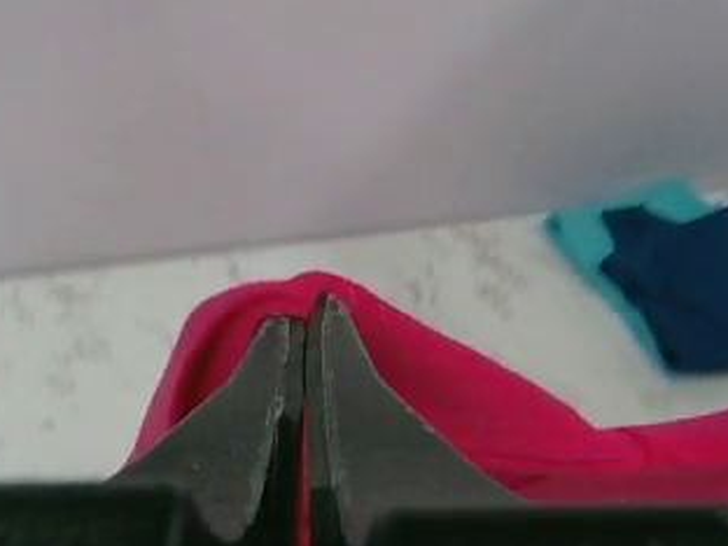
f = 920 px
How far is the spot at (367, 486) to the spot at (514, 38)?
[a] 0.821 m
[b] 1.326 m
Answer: a
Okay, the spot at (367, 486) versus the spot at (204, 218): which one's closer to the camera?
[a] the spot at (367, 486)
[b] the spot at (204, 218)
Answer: a
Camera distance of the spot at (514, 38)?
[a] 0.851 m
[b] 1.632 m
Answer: a
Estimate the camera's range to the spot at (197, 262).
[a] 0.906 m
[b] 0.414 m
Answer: a
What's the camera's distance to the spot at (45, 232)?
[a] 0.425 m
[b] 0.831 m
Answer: b
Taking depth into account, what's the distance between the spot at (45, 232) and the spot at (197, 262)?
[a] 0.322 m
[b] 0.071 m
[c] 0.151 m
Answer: c
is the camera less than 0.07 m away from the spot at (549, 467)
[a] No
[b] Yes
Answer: a
